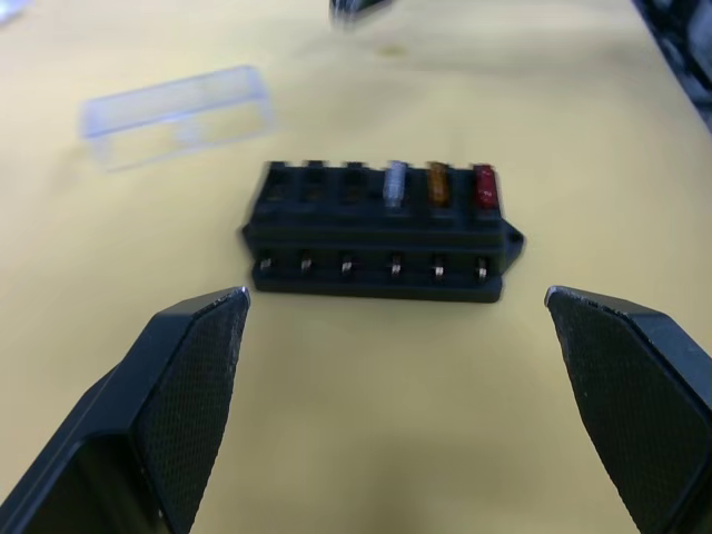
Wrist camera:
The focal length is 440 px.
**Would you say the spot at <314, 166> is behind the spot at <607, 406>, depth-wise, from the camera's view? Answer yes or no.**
yes

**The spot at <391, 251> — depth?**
15.6 cm

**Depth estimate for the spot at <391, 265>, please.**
16.0 cm

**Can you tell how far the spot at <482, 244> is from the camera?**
15.1 cm

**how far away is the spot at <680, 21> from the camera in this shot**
27.2 cm

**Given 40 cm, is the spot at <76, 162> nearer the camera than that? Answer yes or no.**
yes

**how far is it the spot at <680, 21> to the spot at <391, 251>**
26.9 cm

